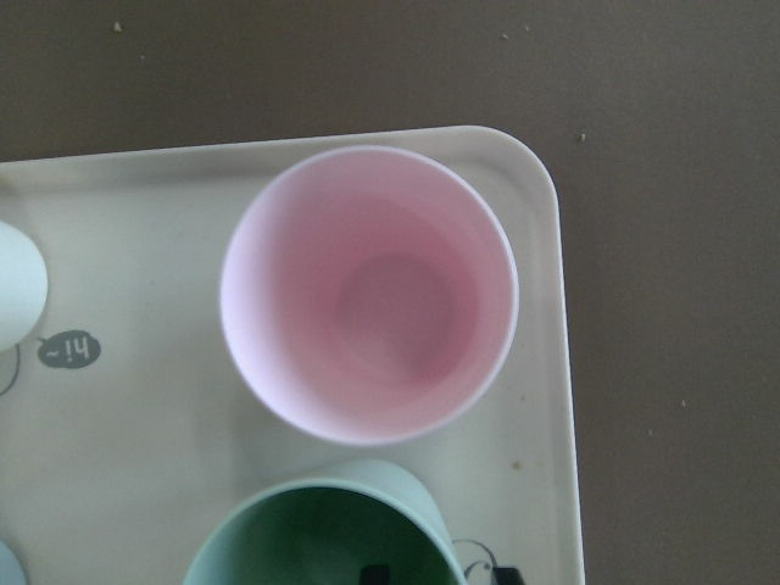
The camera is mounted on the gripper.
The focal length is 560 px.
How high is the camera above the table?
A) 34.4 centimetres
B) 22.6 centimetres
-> B
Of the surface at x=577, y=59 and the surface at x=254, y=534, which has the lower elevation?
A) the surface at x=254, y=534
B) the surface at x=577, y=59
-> B
